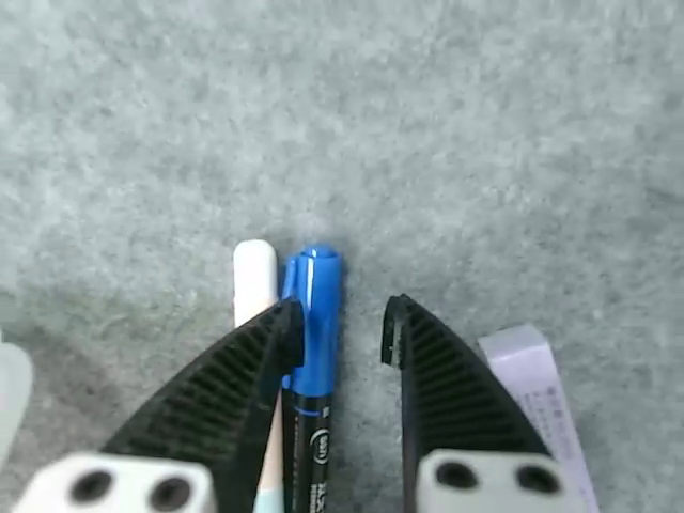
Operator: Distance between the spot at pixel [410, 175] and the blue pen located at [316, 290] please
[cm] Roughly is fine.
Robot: It comes to 4 centimeters.
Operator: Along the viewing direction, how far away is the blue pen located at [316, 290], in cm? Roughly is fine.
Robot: Estimated at 12 centimeters.
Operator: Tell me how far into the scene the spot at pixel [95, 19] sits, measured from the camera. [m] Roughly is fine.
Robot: It's roughly 0.12 meters from the lens.
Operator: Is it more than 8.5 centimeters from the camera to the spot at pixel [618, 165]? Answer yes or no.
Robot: Yes.
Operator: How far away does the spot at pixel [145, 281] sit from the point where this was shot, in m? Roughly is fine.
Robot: The camera is 0.14 meters from the spot at pixel [145, 281].
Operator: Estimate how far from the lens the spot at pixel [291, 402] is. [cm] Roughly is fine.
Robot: Close to 13 centimeters.
